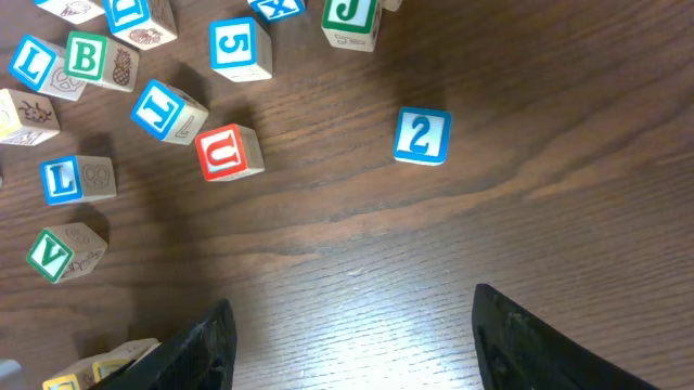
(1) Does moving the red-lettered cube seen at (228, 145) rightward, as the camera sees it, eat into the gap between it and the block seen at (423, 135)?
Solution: yes
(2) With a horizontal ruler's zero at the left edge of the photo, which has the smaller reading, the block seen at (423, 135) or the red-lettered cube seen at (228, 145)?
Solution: the red-lettered cube
